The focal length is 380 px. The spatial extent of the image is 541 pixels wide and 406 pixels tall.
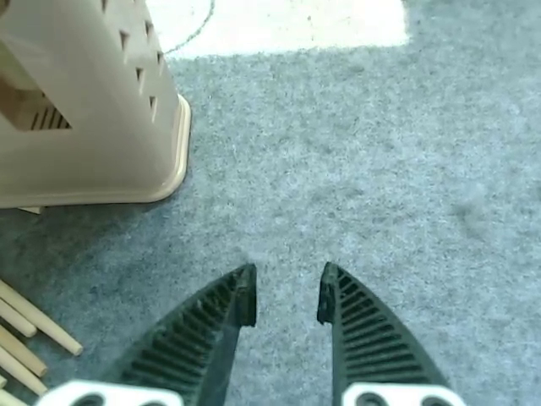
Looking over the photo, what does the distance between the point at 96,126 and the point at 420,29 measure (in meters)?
0.20

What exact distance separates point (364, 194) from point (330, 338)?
0.07 metres

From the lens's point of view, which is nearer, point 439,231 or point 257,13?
point 439,231

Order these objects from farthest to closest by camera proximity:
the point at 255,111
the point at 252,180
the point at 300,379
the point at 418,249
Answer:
1. the point at 255,111
2. the point at 252,180
3. the point at 418,249
4. the point at 300,379

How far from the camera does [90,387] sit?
0.241ft

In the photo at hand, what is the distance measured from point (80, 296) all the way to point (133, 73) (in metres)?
0.11

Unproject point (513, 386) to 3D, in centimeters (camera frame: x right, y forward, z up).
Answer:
(9.5, 15.4, -7.4)

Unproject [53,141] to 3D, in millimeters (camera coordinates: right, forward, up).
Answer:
(-91, 153, 25)

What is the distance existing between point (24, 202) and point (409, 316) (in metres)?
0.20

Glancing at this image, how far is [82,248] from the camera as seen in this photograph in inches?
7.50

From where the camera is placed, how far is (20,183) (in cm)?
18.8

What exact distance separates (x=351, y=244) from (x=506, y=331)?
7.5cm

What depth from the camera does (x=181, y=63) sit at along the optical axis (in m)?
0.24

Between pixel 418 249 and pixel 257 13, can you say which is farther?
pixel 257 13

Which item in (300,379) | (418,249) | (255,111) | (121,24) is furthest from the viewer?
(255,111)

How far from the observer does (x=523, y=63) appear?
0.23m

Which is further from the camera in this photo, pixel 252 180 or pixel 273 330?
pixel 252 180

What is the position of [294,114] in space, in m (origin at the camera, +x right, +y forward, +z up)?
(0.008, 0.219, 0.052)

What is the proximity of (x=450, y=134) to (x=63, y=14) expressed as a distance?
0.605 ft

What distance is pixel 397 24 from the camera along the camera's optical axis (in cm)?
24.7

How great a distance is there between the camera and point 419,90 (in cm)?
22.2

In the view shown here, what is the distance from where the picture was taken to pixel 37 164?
17.1cm

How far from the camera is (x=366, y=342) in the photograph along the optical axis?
9.3cm
